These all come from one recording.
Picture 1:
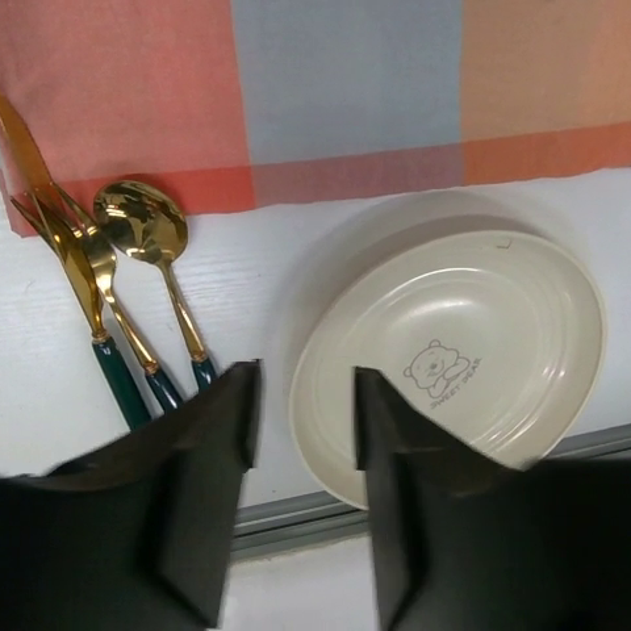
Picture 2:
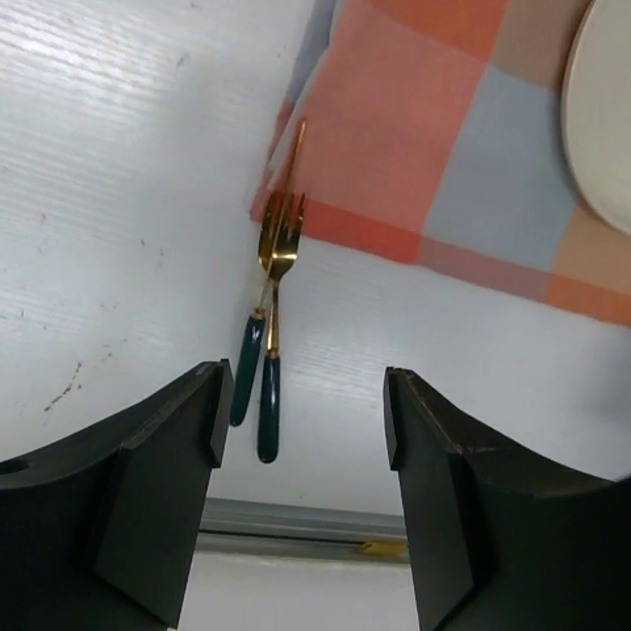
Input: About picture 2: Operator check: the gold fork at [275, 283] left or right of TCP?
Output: Left
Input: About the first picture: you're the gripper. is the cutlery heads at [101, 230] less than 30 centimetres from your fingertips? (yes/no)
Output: Yes
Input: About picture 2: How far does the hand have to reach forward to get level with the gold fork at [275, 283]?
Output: 13.9 centimetres
